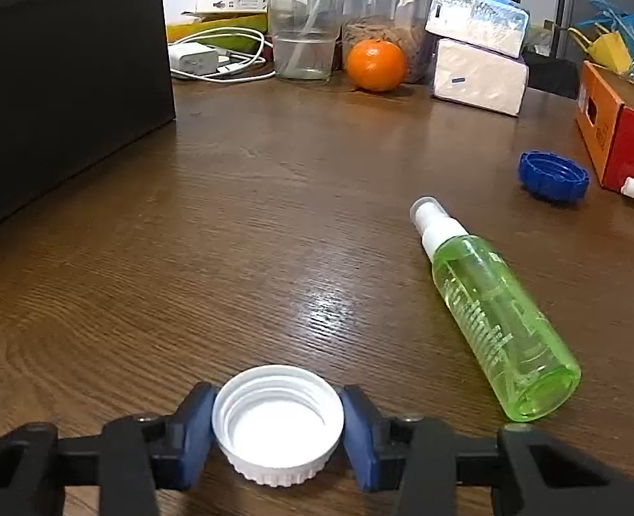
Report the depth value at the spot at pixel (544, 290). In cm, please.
The camera is 23.7 cm from the spot at pixel (544, 290).
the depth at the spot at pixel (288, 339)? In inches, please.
That's 7.9 in.
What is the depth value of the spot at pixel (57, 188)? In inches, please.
It's about 11.8 in away.
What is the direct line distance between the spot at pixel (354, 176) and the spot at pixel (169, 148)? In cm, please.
My estimate is 14.2 cm.
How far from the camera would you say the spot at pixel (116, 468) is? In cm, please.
Estimated at 7.6 cm.
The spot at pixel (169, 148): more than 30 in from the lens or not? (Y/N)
N
